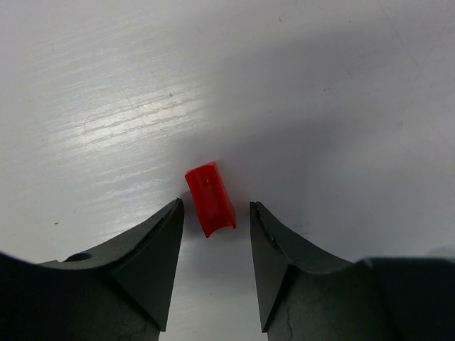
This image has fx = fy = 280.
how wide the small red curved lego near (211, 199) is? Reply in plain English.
I'd estimate 0.018 metres.
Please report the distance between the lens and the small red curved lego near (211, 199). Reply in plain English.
Close to 0.144 metres.
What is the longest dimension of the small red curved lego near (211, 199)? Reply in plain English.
Roughly 0.034 metres.
